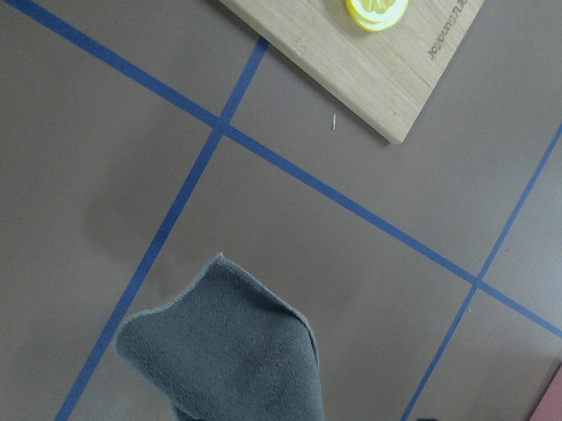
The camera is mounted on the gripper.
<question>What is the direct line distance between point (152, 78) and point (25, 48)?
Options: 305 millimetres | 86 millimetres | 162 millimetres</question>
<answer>86 millimetres</answer>
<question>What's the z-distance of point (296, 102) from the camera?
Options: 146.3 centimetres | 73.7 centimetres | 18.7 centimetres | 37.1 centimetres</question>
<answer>37.1 centimetres</answer>
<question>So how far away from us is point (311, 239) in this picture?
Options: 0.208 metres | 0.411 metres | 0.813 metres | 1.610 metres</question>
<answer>0.411 metres</answer>
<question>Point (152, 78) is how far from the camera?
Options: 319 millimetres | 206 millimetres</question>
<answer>319 millimetres</answer>
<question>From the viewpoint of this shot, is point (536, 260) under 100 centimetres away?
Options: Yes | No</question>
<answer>Yes</answer>
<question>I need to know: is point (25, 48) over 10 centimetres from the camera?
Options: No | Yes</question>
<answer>Yes</answer>
